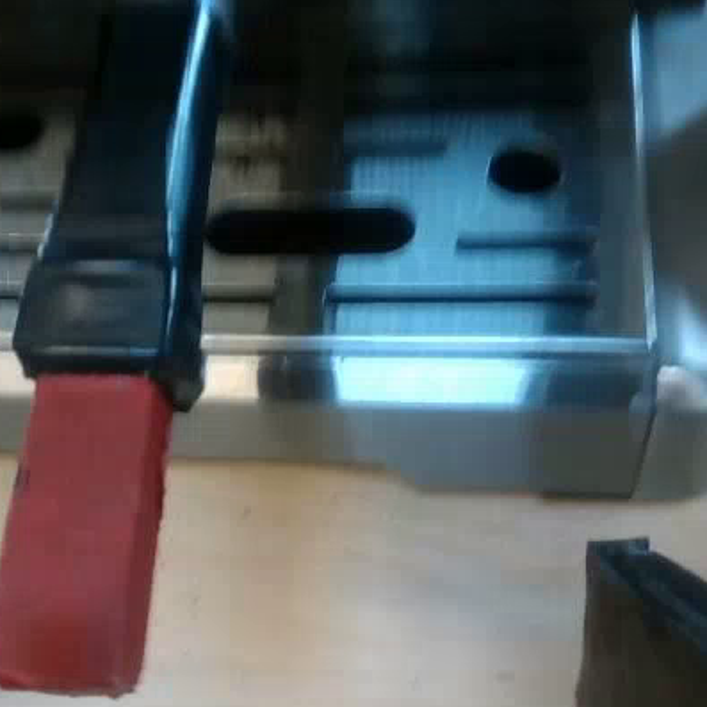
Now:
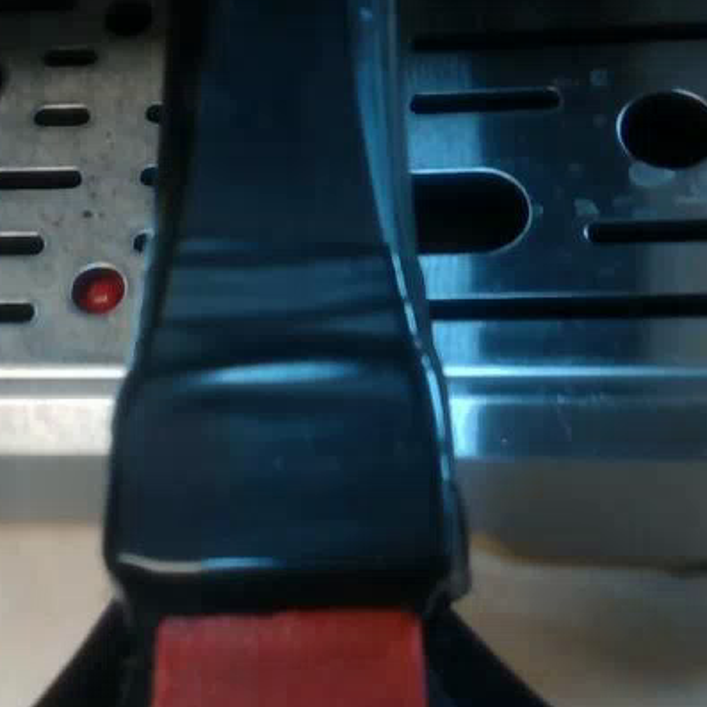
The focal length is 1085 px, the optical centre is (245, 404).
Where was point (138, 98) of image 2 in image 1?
hidden
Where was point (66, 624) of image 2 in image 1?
hidden
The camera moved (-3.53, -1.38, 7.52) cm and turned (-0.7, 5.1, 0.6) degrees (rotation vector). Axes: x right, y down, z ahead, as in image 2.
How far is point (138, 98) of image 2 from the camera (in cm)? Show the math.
Match in image 1: hidden, so can't triangulate
Depth by eye ≈ 23.3 cm
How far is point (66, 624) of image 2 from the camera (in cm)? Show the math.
Match in image 1: hidden, so can't triangulate
Depth by eye ≈ 24.7 cm
